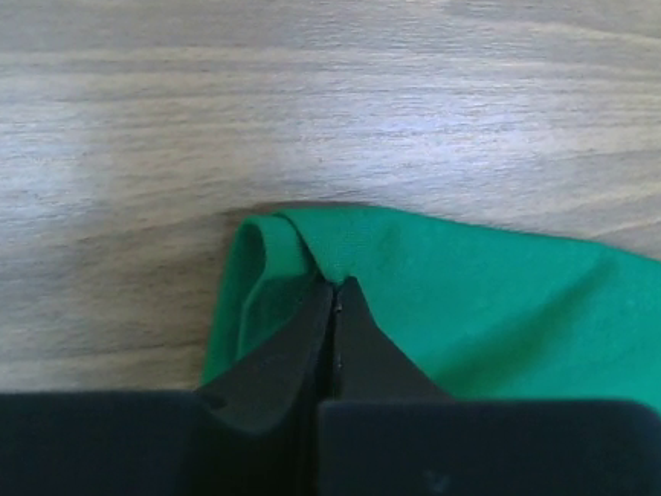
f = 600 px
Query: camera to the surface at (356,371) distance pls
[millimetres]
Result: I'd estimate 87 millimetres.
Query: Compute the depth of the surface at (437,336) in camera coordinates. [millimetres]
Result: That's 171 millimetres.
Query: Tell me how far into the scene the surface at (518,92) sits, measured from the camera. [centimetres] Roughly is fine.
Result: That's 17 centimetres.
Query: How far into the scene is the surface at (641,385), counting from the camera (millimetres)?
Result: 194 millimetres, roughly.
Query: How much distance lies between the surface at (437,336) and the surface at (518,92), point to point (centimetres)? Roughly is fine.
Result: 7 centimetres
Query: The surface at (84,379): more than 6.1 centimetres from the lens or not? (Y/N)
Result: Y
